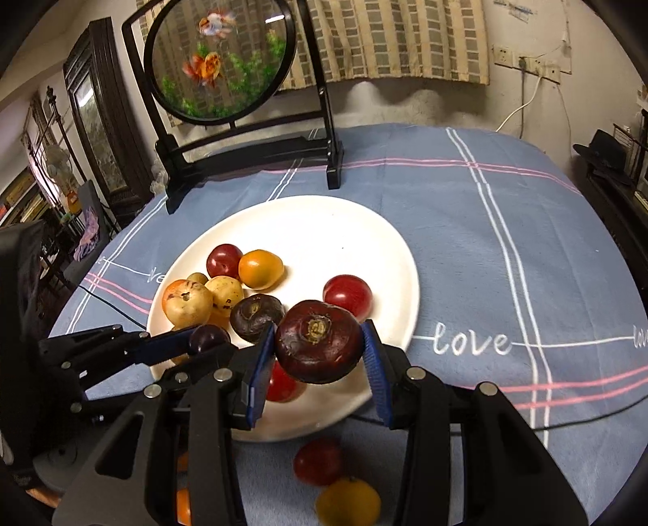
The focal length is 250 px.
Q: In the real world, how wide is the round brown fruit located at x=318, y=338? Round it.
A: Approx. 0.04m.
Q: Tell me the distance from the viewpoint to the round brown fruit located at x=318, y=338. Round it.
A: Approx. 0.10m.
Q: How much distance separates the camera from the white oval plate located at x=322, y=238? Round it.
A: Approx. 0.27m.
